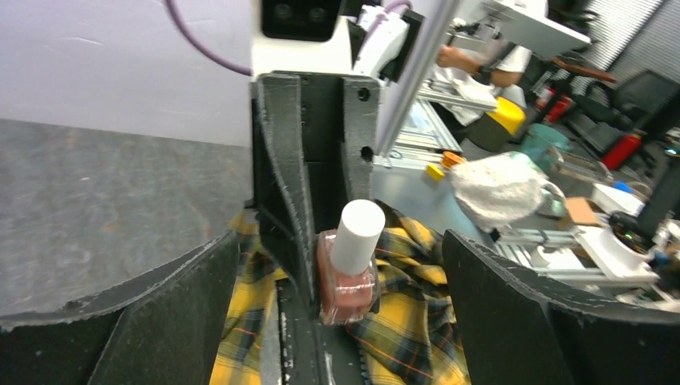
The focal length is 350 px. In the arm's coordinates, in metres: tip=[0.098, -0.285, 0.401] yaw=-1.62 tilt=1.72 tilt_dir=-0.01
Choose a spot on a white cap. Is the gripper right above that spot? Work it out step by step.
White cap: at (357, 237)
Going straight down, the gripper lands at: (340, 237)
Gap right in the image ≈ 0.000 m
Gap up in the image ≈ -0.019 m
Image right, in the arm's axes = (cos(yaw), sin(yaw)) = (cos(-1.62), sin(-1.62)) = (-0.049, -0.999)
Image up, in the arm's axes = (-sin(yaw), cos(yaw)) = (0.999, -0.049)
Move = gap right × image right + gap up × image up = 0.000 × (-0.049, -0.999) + (-0.019) × (0.999, -0.049) = (-0.019, 0.001) m
Target = tip + move = (0.098, -0.285) + (-0.019, 0.001) = (0.079, -0.284) m
Length of the move = √((-0.019)² + 0.001²) = 0.019 m
Lined up (within 0.02 m)? 0.019 < 0.02, so yes
